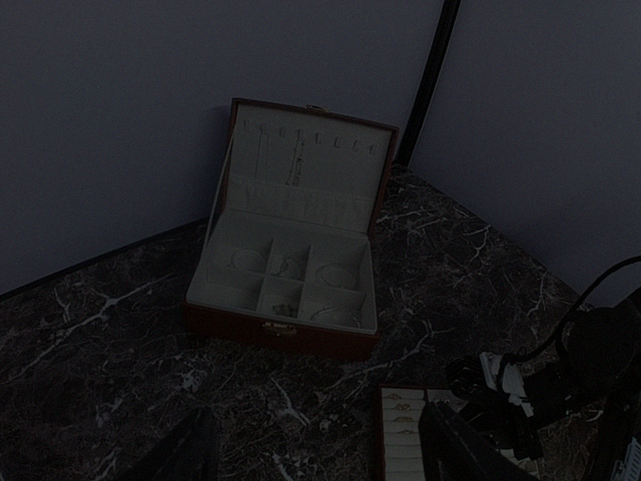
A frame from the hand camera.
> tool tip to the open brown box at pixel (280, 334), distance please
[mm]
I'd put it at 292 mm.
